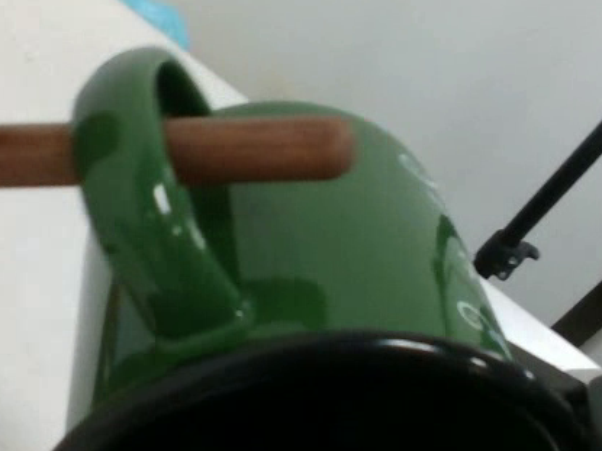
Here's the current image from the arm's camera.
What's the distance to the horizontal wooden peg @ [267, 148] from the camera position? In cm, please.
That's 13.1 centimetres.
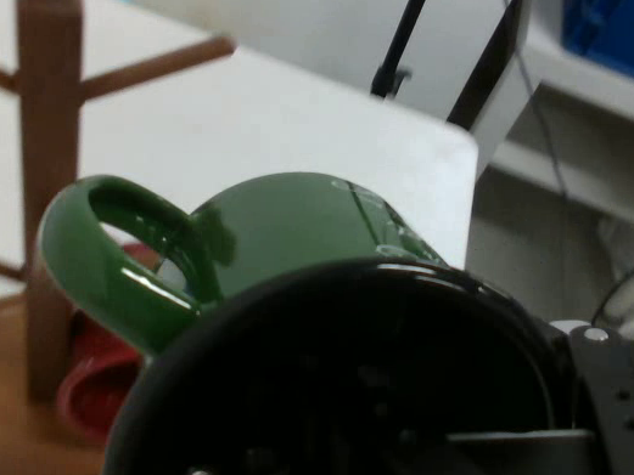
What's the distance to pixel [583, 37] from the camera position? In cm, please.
That's 106.9 centimetres.
